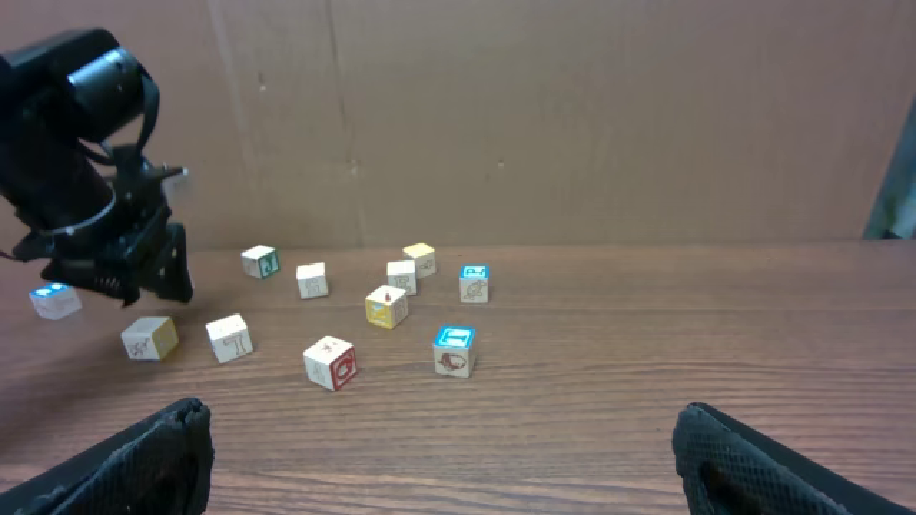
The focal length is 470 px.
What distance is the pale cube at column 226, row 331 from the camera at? Somewhere near 0.424m.
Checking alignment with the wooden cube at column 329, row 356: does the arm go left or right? My answer: left.
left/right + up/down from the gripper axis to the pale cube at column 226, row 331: The alignment correction needed for the pale cube at column 226, row 331 in the gripper's frame is 0.210m to the left and 0.168m down.
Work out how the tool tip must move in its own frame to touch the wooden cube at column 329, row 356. Move the gripper 0.103m to the left, 0.161m down and 0.238m forward.
